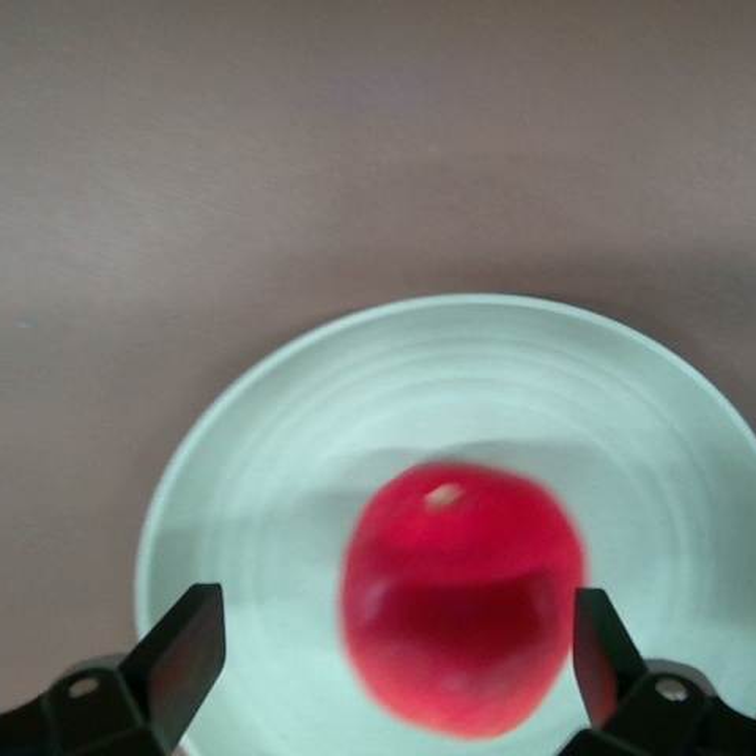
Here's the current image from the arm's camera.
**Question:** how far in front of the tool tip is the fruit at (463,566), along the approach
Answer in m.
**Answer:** 0.028 meters.

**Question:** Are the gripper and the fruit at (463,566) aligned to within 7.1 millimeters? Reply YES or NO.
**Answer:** NO.

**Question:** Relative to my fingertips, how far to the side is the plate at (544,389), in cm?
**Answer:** Right 4.6 centimeters.

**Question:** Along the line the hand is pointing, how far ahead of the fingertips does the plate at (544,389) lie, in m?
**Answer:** 0.056 meters.

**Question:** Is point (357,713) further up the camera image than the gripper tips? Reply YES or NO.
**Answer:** NO.

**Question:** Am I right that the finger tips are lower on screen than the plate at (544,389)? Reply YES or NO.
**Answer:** YES.

